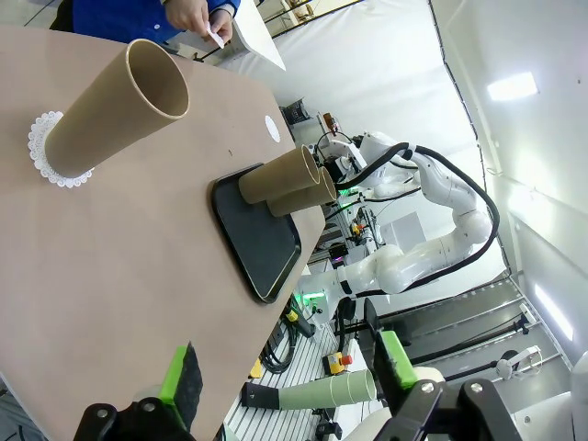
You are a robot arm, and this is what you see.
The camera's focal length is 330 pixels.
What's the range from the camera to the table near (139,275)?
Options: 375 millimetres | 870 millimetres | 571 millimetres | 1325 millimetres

375 millimetres

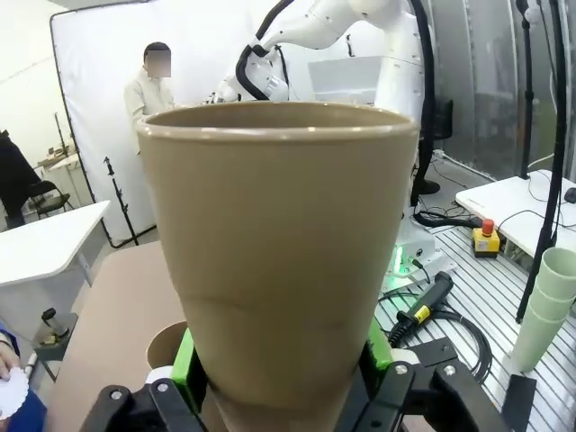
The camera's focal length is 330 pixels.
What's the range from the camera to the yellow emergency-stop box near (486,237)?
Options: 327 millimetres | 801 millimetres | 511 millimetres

801 millimetres

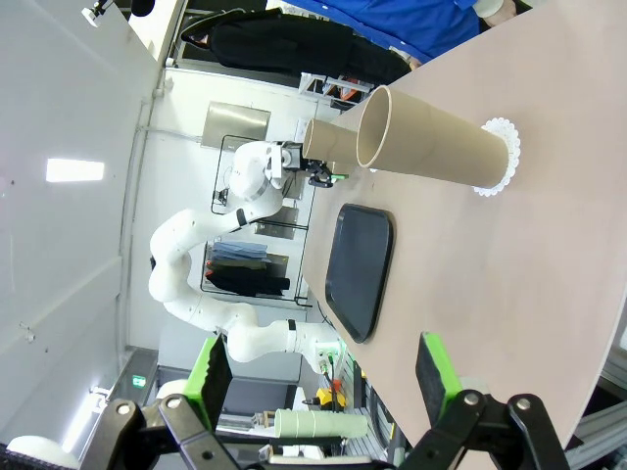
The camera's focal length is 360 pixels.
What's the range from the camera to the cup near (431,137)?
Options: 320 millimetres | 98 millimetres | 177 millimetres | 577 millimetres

320 millimetres

